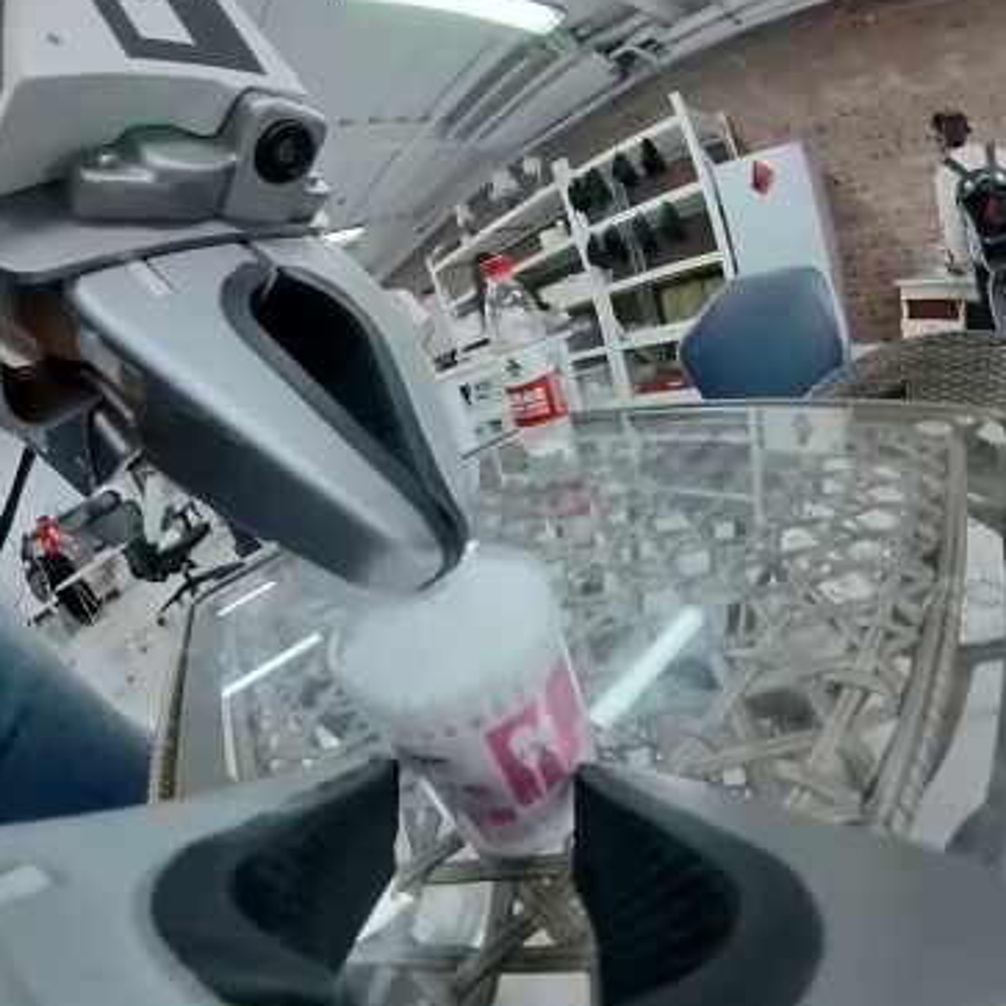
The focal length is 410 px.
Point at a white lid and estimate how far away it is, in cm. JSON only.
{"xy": [433, 627], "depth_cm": 9.4}
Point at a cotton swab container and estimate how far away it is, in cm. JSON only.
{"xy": [500, 733], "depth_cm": 8.2}
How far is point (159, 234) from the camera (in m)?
0.081
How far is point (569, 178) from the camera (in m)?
2.237
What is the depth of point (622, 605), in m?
0.214
